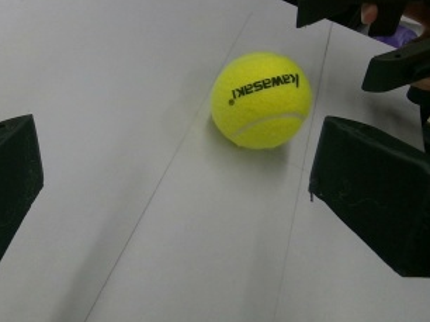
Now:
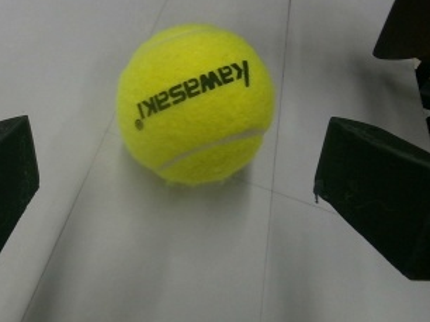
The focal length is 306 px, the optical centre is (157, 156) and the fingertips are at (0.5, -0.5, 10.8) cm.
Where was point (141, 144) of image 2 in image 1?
[229, 114]
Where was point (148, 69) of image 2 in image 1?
[240, 72]
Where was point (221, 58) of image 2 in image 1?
[284, 70]
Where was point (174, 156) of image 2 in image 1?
[250, 122]
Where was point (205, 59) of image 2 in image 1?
[275, 69]
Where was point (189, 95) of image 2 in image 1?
[265, 87]
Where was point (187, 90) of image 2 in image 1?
[264, 84]
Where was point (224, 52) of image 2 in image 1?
[285, 67]
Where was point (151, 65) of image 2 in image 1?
[242, 70]
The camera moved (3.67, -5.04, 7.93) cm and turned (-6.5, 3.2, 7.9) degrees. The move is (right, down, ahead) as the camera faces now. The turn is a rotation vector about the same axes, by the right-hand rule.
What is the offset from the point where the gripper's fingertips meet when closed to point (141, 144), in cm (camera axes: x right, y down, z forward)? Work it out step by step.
Match in image 1: (229, 114)
Lens distortion: small
Without the rotation = (229, 114) rotated by (6.5, -3.2, -7.9) degrees = (204, 70)
Parallax in y = 70 − 144 = -74 px
Pixels from centre = 70 − 156 = -86 px
Depth = (focal length × move down − pixels from centre × move ahead) / parallax = (306 × (-5.04) − (-86) × 7.93) / (-74) = (-1542.24 − (-681.98)) / (-74) = -860.26 / (-74) = 11.6 cm
Right of the camera = (x − centre x) × depth / focal length = (141 − 157) × 11.6 / 306 = -0.6 cm
Down from the camera = (y − centre y) × depth / focal length = (144 − 156) × 11.6 / 306 = -0.5 cm
From the fingertips = (right, down, depth) − fingertips = (-0.6, -0.5, 11.6) − (0.5, -0.5, 10.8) = (-1.1, 0.0, 0.8) cm
Between the fingers? maybe
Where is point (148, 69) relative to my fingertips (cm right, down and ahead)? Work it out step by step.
Match in image 1: (240, 72)
Lens distortion: small
Without the rotation = (240, 72) rotated by (6.5, -3.2, -7.9) degrees = (210, 25)
Parallax in x = 210 − 148 = 62 px
Pixels from centre = 210 − 157 = 53 px
Depth = (focal length × move right − pixels from centre × move ahead) / parallax = (306 × 3.67 − 53 × 7.93) / 62 = (1123.02 − 420.29) / 62 = 702.73 / 62 = 11.3 cm
Right of the camera = (x − centre x) × depth / focal length = (148 − 157) × 11.3 / 306 = -0.3 cm
Down from the camera = (y − centre y) × depth / focal length = (69 − 156) × 11.3 / 306 = -3.2 cm
From the fingertips = (right, down, depth) − fingertips = (-0.3, -3.2, 11.3) − (0.5, -0.5, 10.8) = (-0.8, -2.7, 0.5) cm
Between the fingers? no
